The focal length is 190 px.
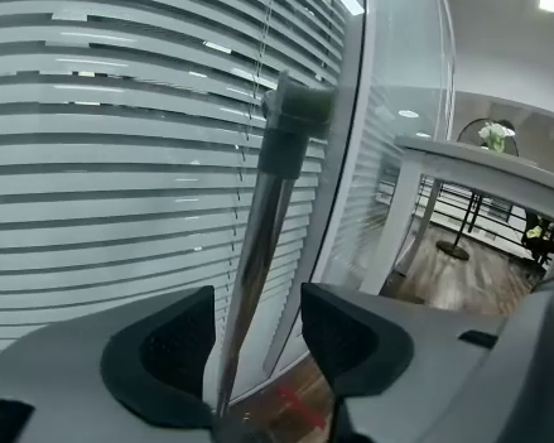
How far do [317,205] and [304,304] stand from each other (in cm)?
22.9

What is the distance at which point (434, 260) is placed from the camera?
4.797ft

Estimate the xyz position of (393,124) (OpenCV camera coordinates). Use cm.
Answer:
(29.0, -22.8, 39.2)

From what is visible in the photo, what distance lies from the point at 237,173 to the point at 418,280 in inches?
58.46

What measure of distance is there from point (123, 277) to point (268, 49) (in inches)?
10.92

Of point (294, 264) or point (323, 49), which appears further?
point (294, 264)

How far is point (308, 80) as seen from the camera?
0.677ft

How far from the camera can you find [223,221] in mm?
202

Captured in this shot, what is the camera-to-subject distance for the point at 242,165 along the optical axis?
0.631 ft

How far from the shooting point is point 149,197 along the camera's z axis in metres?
0.14

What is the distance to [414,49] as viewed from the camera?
37.8 centimetres

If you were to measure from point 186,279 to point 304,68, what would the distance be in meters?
0.29

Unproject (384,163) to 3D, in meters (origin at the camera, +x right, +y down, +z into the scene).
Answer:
(0.264, -0.135, 0.420)

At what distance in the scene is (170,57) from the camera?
0.347 ft

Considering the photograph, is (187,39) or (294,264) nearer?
(187,39)

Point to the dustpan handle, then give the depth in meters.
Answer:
(265, 237), 0.081 meters

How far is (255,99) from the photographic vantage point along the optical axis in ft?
0.56

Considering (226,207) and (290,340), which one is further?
(290,340)
